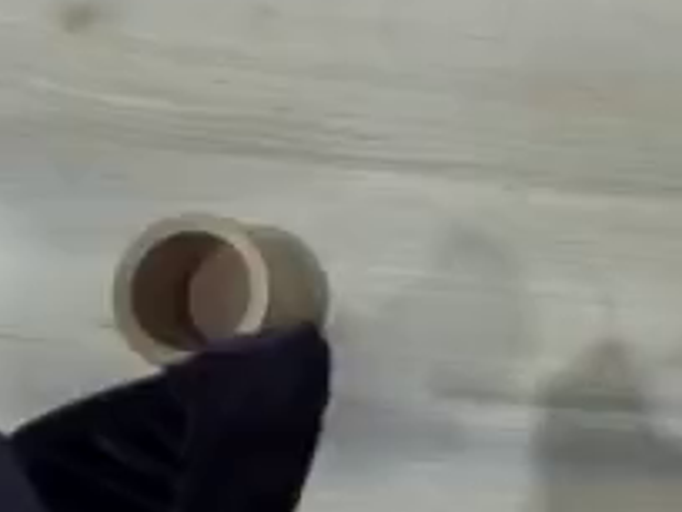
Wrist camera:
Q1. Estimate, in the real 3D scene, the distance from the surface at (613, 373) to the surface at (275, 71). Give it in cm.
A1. 18.8 cm

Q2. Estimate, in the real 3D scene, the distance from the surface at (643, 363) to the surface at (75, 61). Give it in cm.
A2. 26.8 cm

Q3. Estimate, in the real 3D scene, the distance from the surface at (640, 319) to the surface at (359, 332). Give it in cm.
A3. 11.5 cm

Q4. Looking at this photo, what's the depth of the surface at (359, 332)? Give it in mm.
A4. 510 mm

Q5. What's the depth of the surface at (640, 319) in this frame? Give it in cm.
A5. 48.5 cm

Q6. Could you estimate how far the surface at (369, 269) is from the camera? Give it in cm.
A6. 51.1 cm

